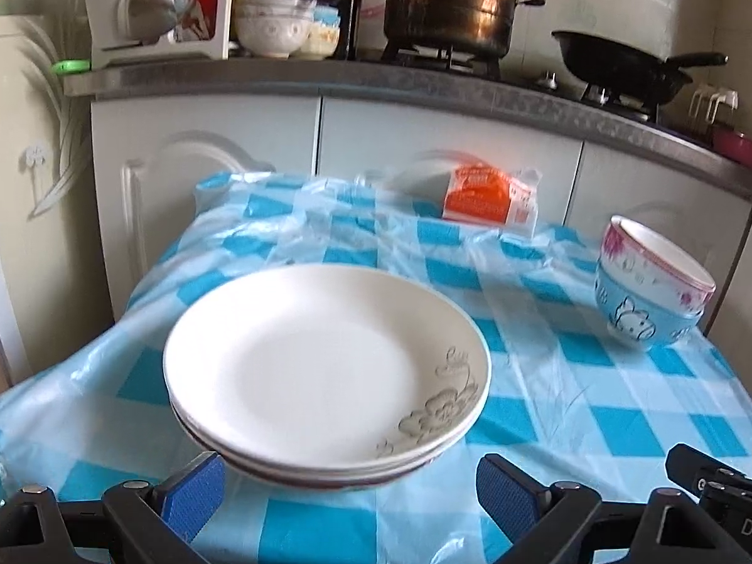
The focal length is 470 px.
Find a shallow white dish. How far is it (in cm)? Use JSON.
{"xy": [328, 367], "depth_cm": 26.1}
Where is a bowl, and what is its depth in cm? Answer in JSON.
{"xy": [638, 256], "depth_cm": 31.5}
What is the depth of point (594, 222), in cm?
64.2
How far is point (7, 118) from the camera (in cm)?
46.7
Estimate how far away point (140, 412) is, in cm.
23.6
